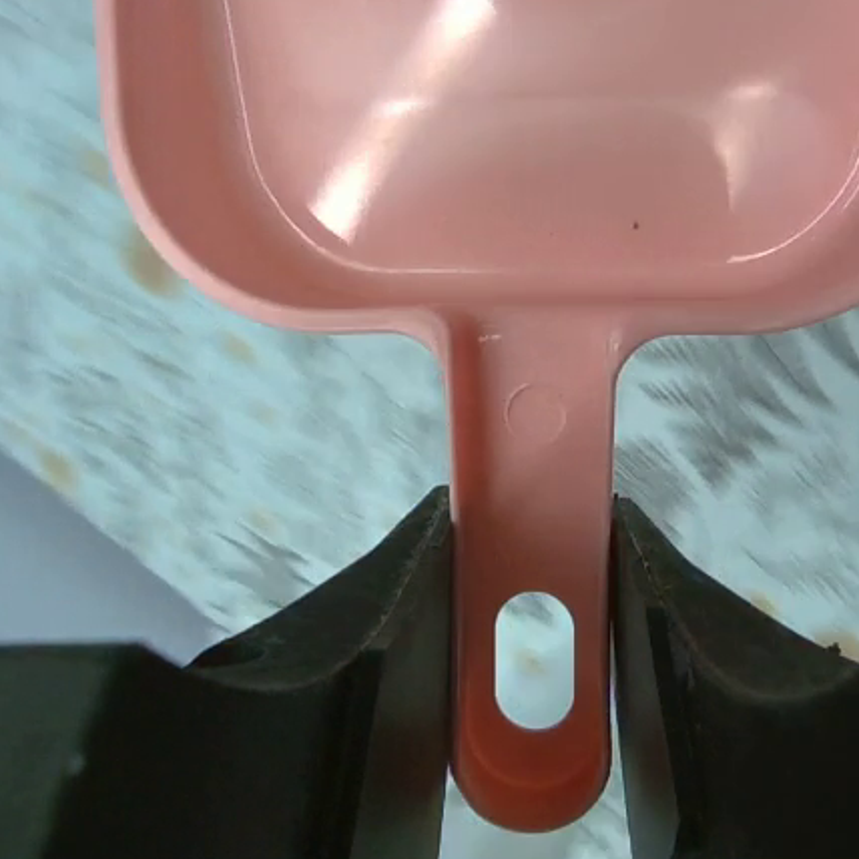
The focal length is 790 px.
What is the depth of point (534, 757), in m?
0.125
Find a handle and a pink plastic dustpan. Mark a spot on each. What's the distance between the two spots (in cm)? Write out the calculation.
Handle: pixel (528, 376), depth ~ 11.8 cm
Pink plastic dustpan: pixel (532, 151), depth ~ 13.7 cm
Offset in the image plane ~ 4.0 cm
Depth offset = 13.7 - 11.8 = 1.9 cm
Distance = sqrt(offset in the image plane**2 + depth offset**2) = sqrt(4.0**2 + 1.9**2) = 4.4 cm
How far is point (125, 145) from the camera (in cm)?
11.6
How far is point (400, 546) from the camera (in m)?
0.109
